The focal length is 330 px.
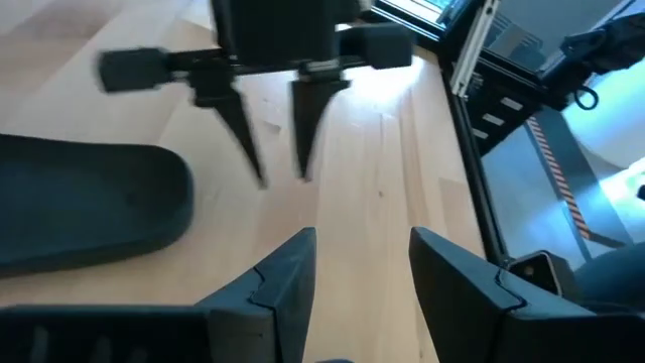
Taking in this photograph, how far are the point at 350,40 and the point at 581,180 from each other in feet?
8.642

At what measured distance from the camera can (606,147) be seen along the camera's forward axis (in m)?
2.535

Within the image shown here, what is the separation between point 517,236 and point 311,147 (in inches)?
65.96

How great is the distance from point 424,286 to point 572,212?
2.350 m

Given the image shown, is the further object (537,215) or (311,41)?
(537,215)

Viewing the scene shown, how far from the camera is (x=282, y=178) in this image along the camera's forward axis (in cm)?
29.4

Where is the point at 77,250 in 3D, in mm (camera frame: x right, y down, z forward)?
(-148, 39, 193)

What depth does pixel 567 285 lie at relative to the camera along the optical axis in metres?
0.273

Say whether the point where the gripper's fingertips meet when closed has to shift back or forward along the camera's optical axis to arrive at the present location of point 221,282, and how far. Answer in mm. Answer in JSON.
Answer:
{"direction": "forward", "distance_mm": 114}

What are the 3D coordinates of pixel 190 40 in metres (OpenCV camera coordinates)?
(-0.146, -0.156, 0.352)

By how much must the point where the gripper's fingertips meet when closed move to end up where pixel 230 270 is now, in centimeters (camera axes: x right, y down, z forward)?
(-7.7, 4.2, 12.1)

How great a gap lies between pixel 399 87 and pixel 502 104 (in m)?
0.283

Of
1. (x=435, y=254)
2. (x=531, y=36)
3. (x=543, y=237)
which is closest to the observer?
(x=435, y=254)

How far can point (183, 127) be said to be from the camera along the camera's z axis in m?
0.284

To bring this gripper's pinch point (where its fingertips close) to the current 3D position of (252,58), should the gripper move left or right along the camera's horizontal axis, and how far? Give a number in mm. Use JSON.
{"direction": "left", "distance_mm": 44}

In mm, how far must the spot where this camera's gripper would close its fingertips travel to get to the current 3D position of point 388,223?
210

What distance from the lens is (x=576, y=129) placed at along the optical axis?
266.0 cm

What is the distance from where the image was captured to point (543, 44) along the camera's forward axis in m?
1.382

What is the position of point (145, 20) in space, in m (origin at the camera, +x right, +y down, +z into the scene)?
(-0.192, -0.175, 0.344)

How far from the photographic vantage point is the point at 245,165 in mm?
286

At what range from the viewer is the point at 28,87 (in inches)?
9.90

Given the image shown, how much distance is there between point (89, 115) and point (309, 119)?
17.9 centimetres

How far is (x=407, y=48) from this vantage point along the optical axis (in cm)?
21.6

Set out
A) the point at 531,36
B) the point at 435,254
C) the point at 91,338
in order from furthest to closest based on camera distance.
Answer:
the point at 531,36 → the point at 435,254 → the point at 91,338

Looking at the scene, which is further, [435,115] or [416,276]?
[435,115]

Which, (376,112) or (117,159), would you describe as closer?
(117,159)

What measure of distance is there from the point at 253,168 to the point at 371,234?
0.411 feet
